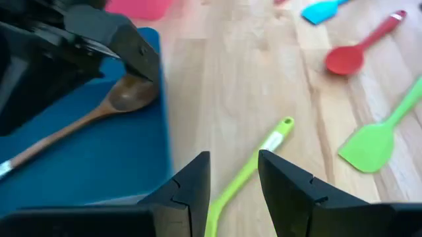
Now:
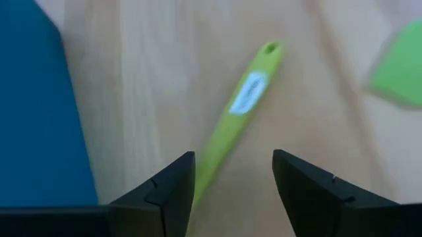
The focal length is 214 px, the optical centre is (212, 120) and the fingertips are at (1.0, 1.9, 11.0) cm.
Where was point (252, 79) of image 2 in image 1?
[275, 136]
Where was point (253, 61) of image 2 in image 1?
[277, 126]
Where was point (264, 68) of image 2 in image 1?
[282, 131]
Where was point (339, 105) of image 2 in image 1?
[321, 161]
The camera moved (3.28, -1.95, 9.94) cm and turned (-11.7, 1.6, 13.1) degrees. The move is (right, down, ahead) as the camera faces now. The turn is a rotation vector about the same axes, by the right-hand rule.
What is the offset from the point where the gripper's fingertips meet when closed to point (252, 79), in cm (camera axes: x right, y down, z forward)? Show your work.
Match in image 1: (275, 136)
Lens distortion: small
Without the rotation = (275, 136) rotated by (11.7, -1.6, -13.1) degrees = (266, 78)
Shift in x = 266 - 252 = 14 px
Pixels from centre = 266 - 212 = 54 px
Depth = (focal length * move right - pixels from centre * move ahead) / shift = (214 * 3.28 - 54 * 9.94) / 14 = (701.92 - 536.76) / 14 = 165.16 / 14 = 11.8 cm
Right of the camera = (x - centre x) * depth / focal length = (252 - 212) * 11.8 / 214 = 2.2 cm
Down from the camera = (y - centre y) * depth / focal length = (79 - 120) * 11.8 / 214 = -2.3 cm
Offset = (right, down, depth) - fingertips = (2.2, -2.3, 11.8) - (1.0, 1.9, 11.0) = (1.2, -4.2, 0.8) cm
If I closed now, would that point be between the fingertips? no
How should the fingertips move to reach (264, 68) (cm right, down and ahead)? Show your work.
Match in image 1: (282, 131)
Lens distortion: small
Without the rotation = (282, 131) rotated by (11.7, -1.6, -13.1) degrees = (272, 72)
Shift in x = 272 - 264 = 8 px, too small to triangulate
Depth by eye ~ 12.7 cm
Right of the camera = (x - centre x) * depth / focal length = (264 - 212) * 12.7 / 214 = 3.1 cm
Down from the camera = (y - centre y) * depth / focal length = (68 - 120) * 12.7 / 214 = -3.1 cm
Offset = (right, down, depth) - fingertips = (3.1, -3.1, 12.7) - (1.0, 1.9, 11.0) = (2.1, -5.0, 1.7) cm
If I closed now, would that point be between the fingertips? no
